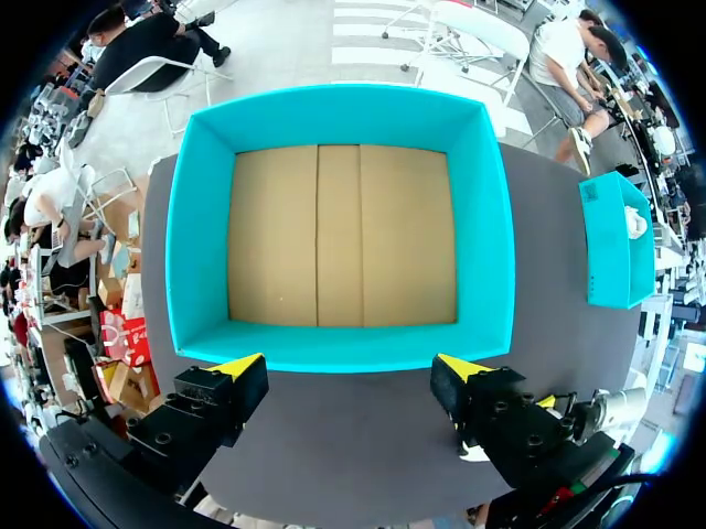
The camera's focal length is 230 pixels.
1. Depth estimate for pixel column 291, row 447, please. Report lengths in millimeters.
Looks like 339 mm.
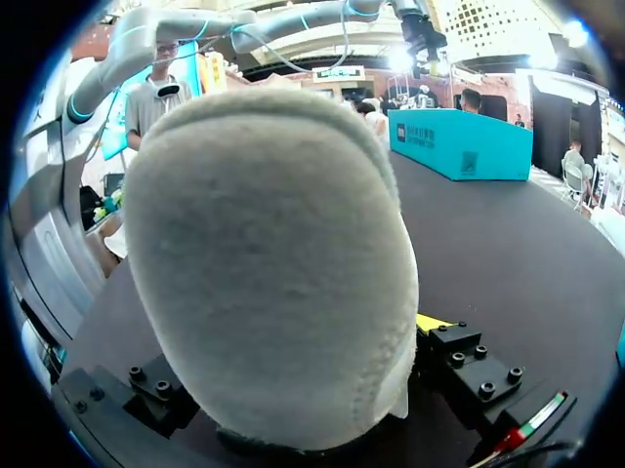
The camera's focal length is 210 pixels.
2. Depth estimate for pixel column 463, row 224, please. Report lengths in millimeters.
Looks like 207 mm.
